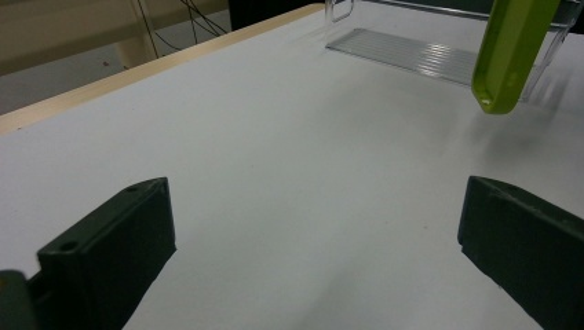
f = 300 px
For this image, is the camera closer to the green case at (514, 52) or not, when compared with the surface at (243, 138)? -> yes
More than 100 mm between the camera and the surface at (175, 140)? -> yes
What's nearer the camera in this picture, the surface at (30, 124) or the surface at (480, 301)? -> the surface at (480, 301)
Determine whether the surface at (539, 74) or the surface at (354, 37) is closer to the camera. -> the surface at (539, 74)
